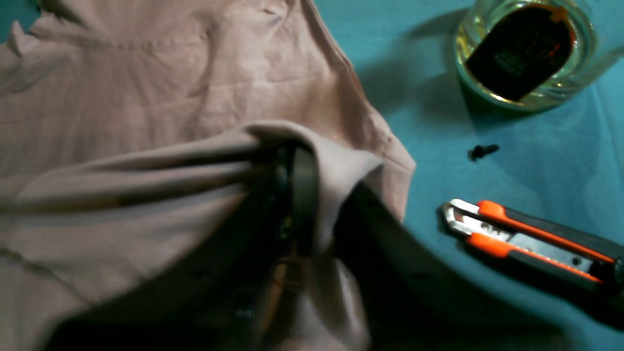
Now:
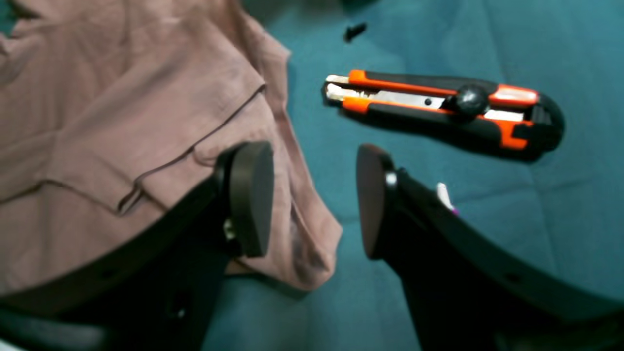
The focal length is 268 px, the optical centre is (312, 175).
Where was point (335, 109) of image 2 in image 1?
[454, 240]
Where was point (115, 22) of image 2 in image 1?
[188, 65]
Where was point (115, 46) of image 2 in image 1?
[182, 93]
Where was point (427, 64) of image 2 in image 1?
[565, 209]
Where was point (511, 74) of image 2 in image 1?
out of view
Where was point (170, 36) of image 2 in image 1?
[259, 102]
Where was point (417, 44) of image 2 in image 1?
[553, 183]
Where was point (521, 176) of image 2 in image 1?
out of view
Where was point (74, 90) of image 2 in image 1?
[111, 134]
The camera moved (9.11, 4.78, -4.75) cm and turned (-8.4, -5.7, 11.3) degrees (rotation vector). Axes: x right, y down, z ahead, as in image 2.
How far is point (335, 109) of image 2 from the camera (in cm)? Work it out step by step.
Match in image 1: (454, 240)
Lens distortion: small
With the camera's turn undone = (454, 240) rotated by (8.4, 5.7, -11.3) degrees = (494, 170)
Parallax in x = 494 - 335 = 159 px
Pixels from centre = 494 - 312 = 182 px
Depth = (focal length × move right - pixels from centre × move ahead) / parallax = (268 × 9.11 - 182 × (-4.75)) / 159 = (2441.48 - (-864.5)) / 159 = 3305.98 / 159 = 20.8 cm
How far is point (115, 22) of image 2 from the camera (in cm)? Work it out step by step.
Match in image 1: (188, 65)
Lens distortion: small
With the camera's turn undone = (188, 65) rotated by (8.4, 5.7, -11.3) degrees = (189, 48)
Parallax in x = 189 - 115 = 74 px
Pixels from centre = 189 - 312 = -123 px
Depth = (focal length × move right - pixels from centre × move ahead) / parallax = (268 × 9.11 - (-123) × (-4.75)) / 74 = (2441.48 - 584.25) / 74 = 1857.23 / 74 = 25.1 cm
